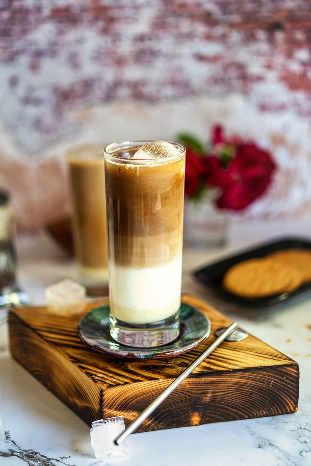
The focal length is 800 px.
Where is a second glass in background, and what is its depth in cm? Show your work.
Location: (89, 213)
Edge pixels: (85, 145), (93, 286)
Apparent span = √((93 − 85)² + (286 − 145)²) = 141 px
Real span ≈ 14.7 cm
Distance = focal length × real span ÷ apparent span = 800 × 14.7 ÷ 141 = 83.4 cm
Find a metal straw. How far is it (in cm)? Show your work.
Location: (173, 386)
Edge pixels: (115, 443), (236, 323)
Apparent span = √((236 − 115)² + (443 − 323)²) = 170 px
Real span ≈ 12.5 cm
Distance = focal length × real span ÷ apparent span = 800 × 12.5 ÷ 170 = 58.8 cm
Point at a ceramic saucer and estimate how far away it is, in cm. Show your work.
Location: (109, 346)
Edge pixels: (79, 335), (209, 333)
Apparent span = √((209 − 79)² + (335 − 333)²) = 130 px
Real span ≈ 10.4 cm
Distance = focal length × real span ÷ apparent span = 800 × 10.4 ÷ 130 = 64.0 cm
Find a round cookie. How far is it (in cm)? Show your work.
Location: (260, 278)
Edge pixels: (222, 279), (299, 278)
Apparent span = √((299 − 222)² + (279 − 278)²) = 77 px
Real span ≈ 7.7 cm
Distance = focal length × real span ÷ apparent span = 800 × 7.7 ÷ 77 = 80.0 cm
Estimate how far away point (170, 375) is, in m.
0.600
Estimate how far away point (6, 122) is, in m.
0.953
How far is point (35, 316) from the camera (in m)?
0.688
